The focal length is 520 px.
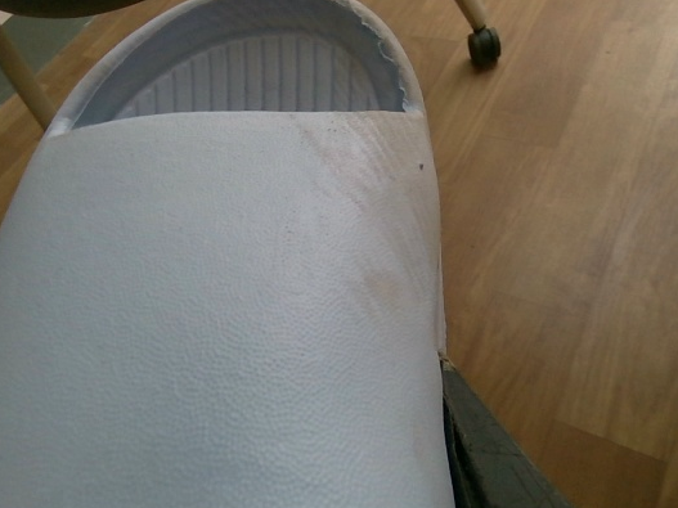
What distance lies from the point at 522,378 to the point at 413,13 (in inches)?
25.89

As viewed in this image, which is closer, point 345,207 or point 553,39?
point 345,207

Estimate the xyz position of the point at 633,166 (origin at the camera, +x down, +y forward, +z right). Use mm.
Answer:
(-108, 618, 365)

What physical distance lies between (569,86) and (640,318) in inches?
13.94

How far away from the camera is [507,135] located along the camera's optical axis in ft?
2.291

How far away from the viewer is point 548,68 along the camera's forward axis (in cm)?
73.7

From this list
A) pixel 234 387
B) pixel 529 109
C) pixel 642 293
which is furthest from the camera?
pixel 529 109

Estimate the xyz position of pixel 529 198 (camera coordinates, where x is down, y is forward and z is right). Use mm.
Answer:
(-70, 640, 241)

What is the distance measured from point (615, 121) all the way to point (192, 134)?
28.15 inches

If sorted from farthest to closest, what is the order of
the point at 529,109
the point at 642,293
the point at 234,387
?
the point at 529,109 → the point at 642,293 → the point at 234,387

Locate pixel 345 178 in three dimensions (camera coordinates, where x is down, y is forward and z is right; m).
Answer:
(-0.011, 0.073, 0.001)

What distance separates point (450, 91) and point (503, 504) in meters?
0.776

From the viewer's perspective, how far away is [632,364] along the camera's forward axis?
1.677ft

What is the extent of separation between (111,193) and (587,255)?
0.601 meters

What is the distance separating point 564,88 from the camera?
71.1 centimetres

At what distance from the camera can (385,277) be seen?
2.80 inches

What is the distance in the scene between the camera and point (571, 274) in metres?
0.576

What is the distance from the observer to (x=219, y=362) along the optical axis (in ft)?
0.202

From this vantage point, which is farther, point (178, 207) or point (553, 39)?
point (553, 39)

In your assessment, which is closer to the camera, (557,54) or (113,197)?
(113,197)

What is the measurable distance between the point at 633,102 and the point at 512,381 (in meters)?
0.417

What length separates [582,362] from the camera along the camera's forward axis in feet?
1.726

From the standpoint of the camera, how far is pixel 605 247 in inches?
22.77
